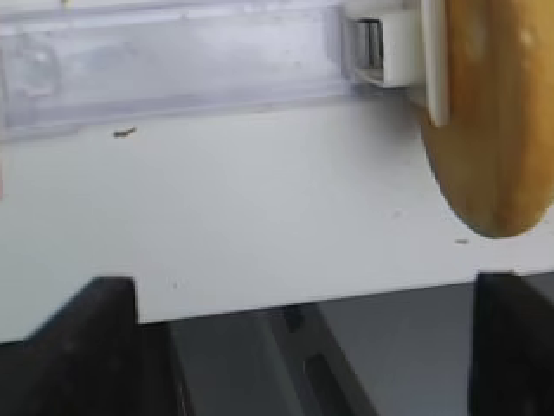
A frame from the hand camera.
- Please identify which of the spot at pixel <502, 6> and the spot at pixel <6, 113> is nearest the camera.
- The spot at pixel <502, 6>
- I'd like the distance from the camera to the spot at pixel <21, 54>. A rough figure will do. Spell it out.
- Twenty-five centimetres
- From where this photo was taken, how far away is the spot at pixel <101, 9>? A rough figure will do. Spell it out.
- Twenty-five centimetres
